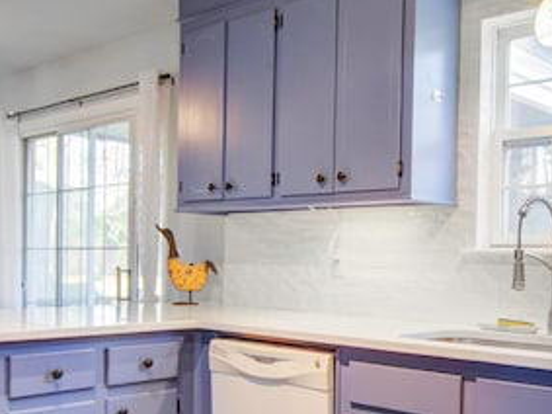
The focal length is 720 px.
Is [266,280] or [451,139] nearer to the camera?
[451,139]

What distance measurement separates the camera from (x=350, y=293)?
10.1 feet

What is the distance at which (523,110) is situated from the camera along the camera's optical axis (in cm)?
270

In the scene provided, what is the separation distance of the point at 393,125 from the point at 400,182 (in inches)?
8.2

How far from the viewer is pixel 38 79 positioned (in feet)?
17.6

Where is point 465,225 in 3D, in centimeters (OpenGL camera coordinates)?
(73, -7, -270)

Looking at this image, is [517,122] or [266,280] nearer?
[517,122]

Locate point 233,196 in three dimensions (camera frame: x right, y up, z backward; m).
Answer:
(-0.18, 0.04, -3.27)

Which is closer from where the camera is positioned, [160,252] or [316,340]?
[316,340]

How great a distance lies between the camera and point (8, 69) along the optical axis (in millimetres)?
5546

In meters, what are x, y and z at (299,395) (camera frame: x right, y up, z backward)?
(0.08, -0.63, -2.36)

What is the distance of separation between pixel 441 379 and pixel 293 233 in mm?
1528

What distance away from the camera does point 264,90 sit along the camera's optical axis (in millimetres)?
3144

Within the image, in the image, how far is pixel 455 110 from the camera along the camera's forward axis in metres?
2.76

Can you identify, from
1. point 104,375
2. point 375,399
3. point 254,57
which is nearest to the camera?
point 375,399

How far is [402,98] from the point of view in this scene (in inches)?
102

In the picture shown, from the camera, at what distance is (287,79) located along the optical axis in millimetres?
3047

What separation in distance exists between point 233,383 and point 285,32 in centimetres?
144

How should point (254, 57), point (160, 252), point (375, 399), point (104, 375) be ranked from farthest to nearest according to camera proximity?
point (160, 252) → point (254, 57) → point (104, 375) → point (375, 399)

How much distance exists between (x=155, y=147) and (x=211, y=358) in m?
1.68

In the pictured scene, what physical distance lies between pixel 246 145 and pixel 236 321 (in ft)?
2.82

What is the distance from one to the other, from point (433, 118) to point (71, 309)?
175 cm

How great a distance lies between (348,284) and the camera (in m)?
3.10
